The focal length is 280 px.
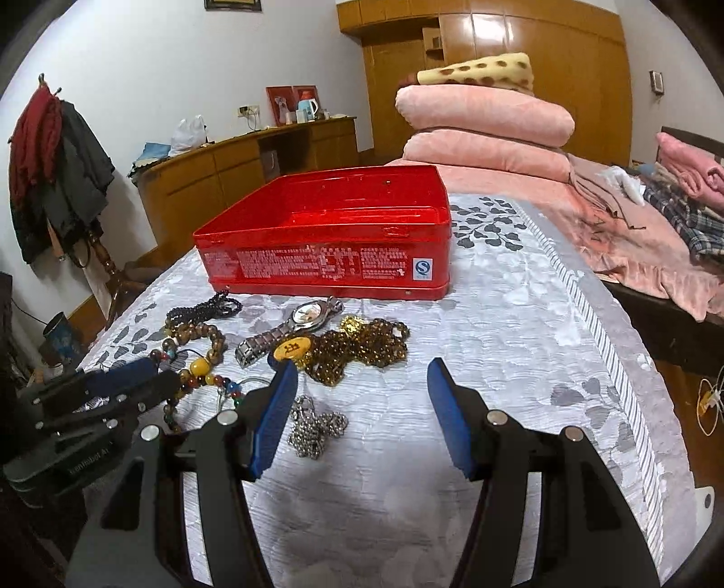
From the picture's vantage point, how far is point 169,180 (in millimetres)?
1160

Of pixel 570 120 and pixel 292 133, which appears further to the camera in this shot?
pixel 292 133

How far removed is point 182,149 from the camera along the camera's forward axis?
1.25 metres

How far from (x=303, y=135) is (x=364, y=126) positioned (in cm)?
185.9

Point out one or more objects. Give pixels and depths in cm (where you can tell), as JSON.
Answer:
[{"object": "silver ball chain", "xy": [317, 430]}, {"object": "black bead string", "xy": [208, 308]}, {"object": "coat stand", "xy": [54, 172]}, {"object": "cloth-covered table", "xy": [521, 344], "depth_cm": 17.4}, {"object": "silver watch", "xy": [294, 326], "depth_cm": 20.7}, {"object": "red box", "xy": [331, 244], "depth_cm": 21.2}]

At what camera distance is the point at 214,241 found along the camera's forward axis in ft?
0.76

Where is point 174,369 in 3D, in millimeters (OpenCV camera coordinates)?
(-154, 59, 184)

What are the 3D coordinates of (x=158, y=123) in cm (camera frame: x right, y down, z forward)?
(-141.1, -119.6, 123.8)

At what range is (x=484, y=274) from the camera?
24.6 centimetres

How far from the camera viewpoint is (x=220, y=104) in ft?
5.30

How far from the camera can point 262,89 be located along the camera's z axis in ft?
6.23

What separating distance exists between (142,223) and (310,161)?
1465 mm

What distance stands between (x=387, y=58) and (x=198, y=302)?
166.59 inches

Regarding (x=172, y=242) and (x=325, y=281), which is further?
(x=172, y=242)

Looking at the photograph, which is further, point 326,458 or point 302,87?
point 302,87

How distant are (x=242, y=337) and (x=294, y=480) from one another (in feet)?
0.42

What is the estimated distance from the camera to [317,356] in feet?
0.59

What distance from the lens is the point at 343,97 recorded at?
2.88 metres
